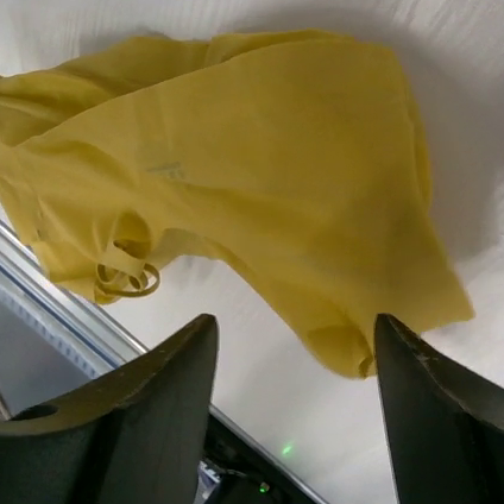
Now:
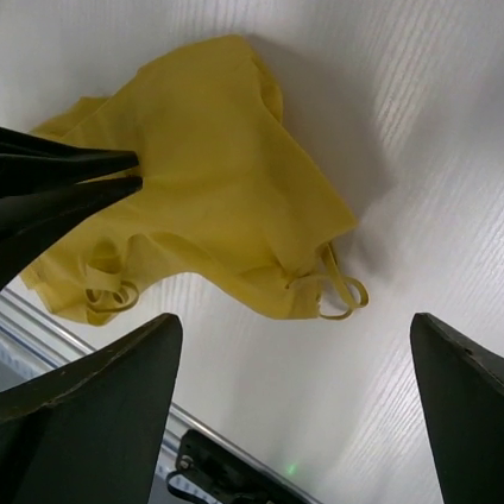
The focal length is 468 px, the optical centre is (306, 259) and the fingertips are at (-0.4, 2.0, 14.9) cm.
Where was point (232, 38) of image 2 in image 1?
[378, 52]
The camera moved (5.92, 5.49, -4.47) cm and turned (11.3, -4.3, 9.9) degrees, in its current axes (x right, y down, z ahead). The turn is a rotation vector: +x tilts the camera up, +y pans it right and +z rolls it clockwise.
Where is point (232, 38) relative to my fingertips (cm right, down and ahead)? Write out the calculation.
In image 1: (378, 52)
Lens distortion: small
Without the rotation = (378, 52) rotated by (-11.3, 4.3, -9.9) degrees = (381, 141)
Disparity in x = 381 − 232 = 149 px
Pixels from centre = 381 − 306 = 75 px
Depth = (focal length × move right − pixels from centre × move ahead) ÷ disparity = (468 × 5.92 − 75 × (-4.47)) ÷ 149 = (2770.56 − (-335.25)) ÷ 149 = 3105.81 ÷ 149 = 20.8 cm
Right of the camera = (x − centre x) × depth ÷ focal length = (232 − 306) × 20.8 ÷ 468 = -3.3 cm
Down from the camera = (y − centre y) × depth ÷ focal length = (38 − 259) × 20.8 ÷ 468 = -9.8 cm
From the fingertips = (right, down, depth) − fingertips = (-3.3, -9.8, 20.8) − (-0.4, 2.0, 14.9) = (-2.9, -11.8, 5.9) cm
Between the fingers? no
